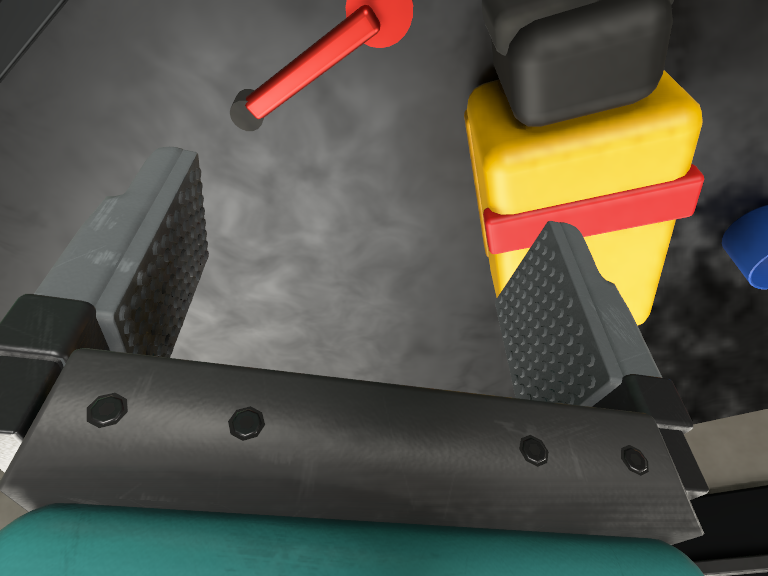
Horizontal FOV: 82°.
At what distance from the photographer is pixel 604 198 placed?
0.943ft

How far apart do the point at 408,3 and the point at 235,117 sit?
0.398ft

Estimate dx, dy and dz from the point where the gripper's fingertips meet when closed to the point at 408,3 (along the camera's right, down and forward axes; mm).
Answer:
(17, -135, 100)

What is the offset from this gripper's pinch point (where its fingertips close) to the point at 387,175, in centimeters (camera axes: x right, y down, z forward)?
(0.7, -9.0, 27.5)

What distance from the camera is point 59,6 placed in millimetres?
293

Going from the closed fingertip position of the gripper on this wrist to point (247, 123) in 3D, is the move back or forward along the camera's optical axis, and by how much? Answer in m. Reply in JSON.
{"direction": "forward", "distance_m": 0.144}

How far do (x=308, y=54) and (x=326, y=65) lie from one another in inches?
0.44

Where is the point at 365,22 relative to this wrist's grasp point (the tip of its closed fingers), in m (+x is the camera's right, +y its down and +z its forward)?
(-0.006, -0.126, 0.101)

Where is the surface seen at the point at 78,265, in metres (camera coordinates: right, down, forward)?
(-0.055, -0.004, 0.078)

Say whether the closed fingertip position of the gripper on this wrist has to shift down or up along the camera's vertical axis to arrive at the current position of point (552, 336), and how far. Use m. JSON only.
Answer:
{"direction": "down", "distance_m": 0.027}

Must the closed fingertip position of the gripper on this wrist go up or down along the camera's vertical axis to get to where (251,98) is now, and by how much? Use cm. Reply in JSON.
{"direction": "up", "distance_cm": 9.9}

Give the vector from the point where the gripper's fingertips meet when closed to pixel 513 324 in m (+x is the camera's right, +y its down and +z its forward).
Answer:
(0.044, 0.026, 0.005)

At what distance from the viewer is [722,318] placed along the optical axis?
0.567m

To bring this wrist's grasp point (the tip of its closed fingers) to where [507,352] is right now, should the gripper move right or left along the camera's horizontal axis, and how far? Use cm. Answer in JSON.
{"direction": "right", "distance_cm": 4.2}

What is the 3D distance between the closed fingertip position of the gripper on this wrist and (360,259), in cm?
35.8

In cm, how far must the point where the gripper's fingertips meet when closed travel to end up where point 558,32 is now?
18.2

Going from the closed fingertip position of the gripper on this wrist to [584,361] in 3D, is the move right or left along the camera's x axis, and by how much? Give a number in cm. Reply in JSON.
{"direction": "right", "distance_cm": 4.9}

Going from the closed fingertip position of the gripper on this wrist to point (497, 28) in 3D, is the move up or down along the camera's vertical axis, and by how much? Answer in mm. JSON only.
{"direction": "up", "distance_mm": 129}

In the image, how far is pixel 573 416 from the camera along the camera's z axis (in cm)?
7.3
